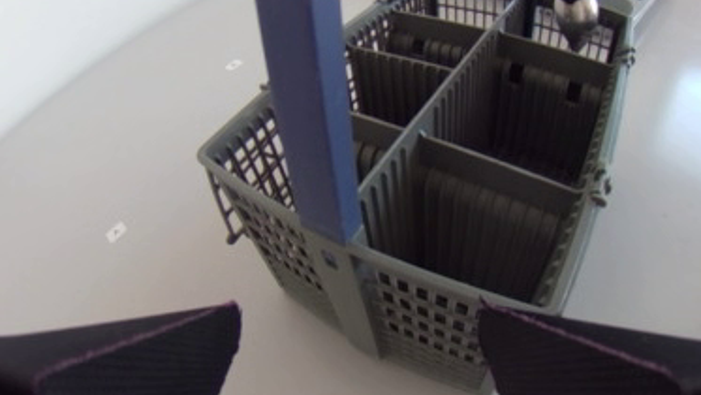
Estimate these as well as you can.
the surface at (x=98, y=243) depth (from camera) - 31.0 centimetres
measured depth of the surface at (x=414, y=350) - 17.9 centimetres
the surface at (x=156, y=277) depth from viewpoint - 28.0 centimetres
